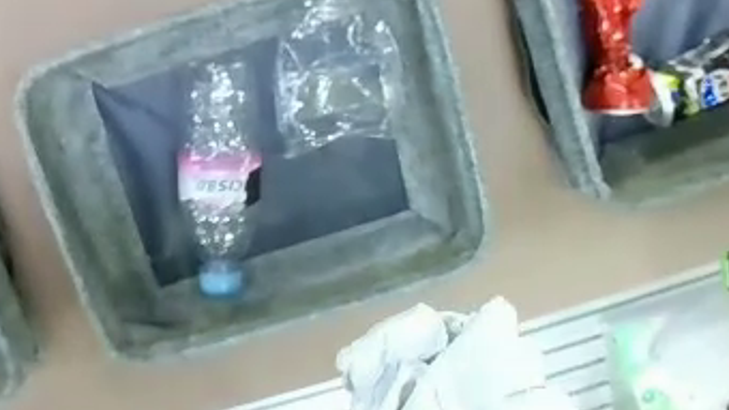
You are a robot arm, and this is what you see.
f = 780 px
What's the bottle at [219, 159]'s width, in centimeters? 4.8
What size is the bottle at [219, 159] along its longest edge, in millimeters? 165
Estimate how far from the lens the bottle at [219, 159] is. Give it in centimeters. 52.4
